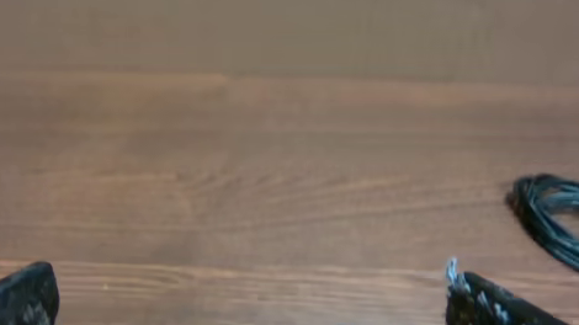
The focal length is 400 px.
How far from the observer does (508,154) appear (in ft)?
1.636

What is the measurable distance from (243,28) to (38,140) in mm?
322

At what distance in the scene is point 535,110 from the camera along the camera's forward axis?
590 millimetres

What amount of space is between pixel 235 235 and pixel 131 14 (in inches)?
15.59

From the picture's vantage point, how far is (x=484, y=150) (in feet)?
1.641

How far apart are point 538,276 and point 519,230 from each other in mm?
53

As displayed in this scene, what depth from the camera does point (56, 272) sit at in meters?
0.323

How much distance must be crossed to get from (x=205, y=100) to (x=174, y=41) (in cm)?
12.1

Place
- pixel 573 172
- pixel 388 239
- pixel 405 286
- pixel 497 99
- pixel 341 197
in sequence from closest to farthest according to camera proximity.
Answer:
1. pixel 405 286
2. pixel 388 239
3. pixel 341 197
4. pixel 573 172
5. pixel 497 99

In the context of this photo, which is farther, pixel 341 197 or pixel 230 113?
pixel 230 113

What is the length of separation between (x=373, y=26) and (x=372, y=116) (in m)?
0.155

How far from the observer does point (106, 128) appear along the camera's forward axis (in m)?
0.491

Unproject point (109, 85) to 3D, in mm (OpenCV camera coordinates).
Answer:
(-272, -116, 577)

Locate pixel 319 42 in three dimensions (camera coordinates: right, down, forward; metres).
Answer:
(0.045, -0.185, 0.615)

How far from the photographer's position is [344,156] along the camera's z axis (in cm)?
47.3

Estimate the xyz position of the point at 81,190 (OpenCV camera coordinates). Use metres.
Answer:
(-0.215, 0.029, 0.400)

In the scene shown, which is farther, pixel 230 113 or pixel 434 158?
pixel 230 113

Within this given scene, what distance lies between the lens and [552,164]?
48.9cm

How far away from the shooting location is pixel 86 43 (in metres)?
0.591

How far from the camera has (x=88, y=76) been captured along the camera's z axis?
595mm

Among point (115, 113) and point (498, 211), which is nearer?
point (498, 211)

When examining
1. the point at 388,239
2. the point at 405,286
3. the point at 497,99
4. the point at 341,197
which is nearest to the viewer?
the point at 405,286

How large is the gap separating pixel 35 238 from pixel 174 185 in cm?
13.7
